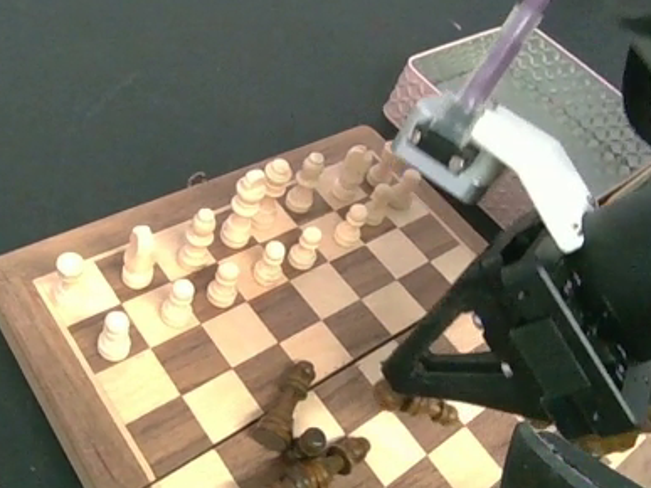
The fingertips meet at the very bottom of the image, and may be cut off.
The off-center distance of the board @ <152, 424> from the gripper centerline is 4.7 centimetres left.
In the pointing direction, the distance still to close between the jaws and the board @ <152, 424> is 16.7 centimetres.
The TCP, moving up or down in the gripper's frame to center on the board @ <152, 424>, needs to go 14.1 centimetres down.
